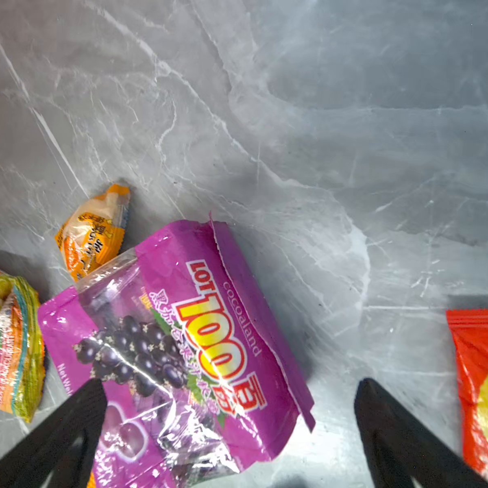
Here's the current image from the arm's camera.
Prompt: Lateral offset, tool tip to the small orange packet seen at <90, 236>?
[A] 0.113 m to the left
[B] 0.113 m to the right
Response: [A] 0.113 m to the left

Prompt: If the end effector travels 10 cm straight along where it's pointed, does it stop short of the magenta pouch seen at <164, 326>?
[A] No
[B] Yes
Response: [A] No

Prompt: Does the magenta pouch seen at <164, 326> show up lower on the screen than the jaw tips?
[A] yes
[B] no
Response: [B] no

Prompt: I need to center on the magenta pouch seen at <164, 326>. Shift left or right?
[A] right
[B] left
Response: [B] left

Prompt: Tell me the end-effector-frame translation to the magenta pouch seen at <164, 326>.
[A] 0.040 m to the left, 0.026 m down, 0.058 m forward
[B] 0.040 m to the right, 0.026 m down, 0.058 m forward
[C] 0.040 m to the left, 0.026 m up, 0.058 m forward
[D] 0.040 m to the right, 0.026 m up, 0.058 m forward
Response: [A] 0.040 m to the left, 0.026 m down, 0.058 m forward

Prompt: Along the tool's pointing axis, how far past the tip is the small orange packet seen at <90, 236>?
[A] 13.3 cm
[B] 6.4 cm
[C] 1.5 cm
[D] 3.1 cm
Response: [A] 13.3 cm

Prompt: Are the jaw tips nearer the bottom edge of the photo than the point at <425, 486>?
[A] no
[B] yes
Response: [A] no

